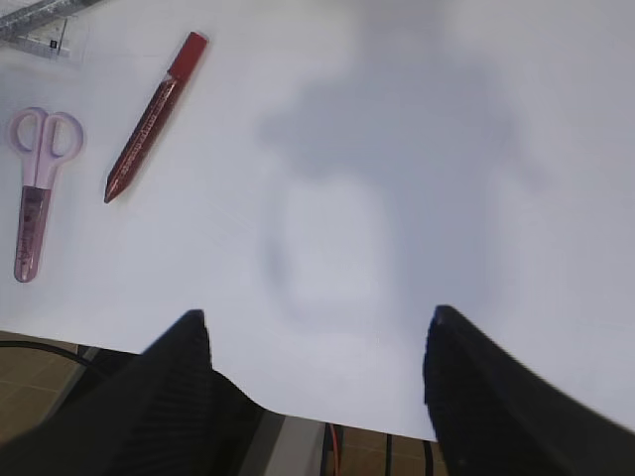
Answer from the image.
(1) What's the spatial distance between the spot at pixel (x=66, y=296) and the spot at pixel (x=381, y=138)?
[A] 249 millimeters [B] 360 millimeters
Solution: [A] 249 millimeters
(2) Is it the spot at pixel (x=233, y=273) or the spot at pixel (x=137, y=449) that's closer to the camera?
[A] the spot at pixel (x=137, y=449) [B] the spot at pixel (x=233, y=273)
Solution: [A] the spot at pixel (x=137, y=449)
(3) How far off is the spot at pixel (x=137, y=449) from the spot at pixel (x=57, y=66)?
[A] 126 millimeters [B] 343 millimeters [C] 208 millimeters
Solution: [B] 343 millimeters
